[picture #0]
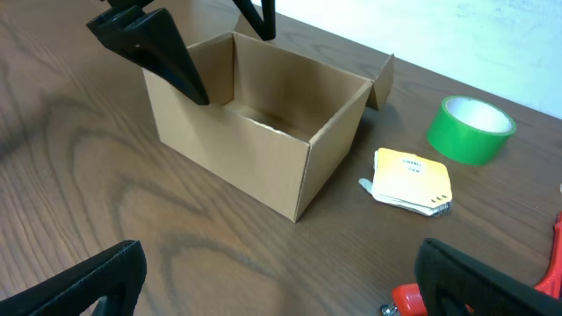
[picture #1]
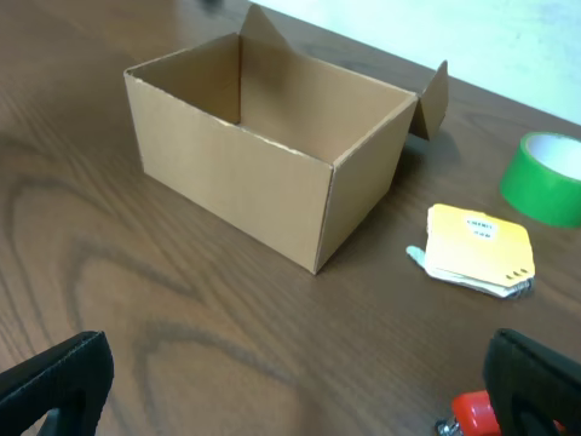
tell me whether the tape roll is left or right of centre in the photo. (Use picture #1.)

Right.

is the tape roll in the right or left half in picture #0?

Right.

